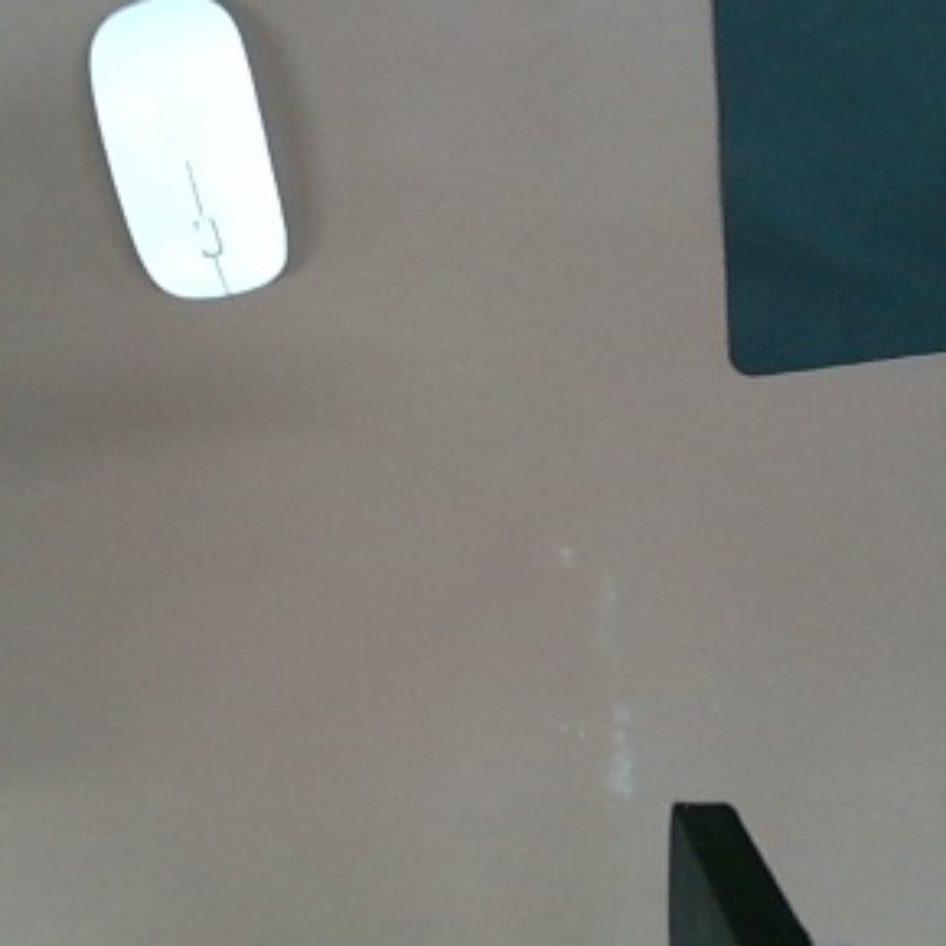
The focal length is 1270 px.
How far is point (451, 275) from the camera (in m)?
0.491
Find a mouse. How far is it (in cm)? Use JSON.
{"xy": [171, 79], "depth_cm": 45.7}
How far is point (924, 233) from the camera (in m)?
0.487
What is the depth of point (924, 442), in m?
0.519
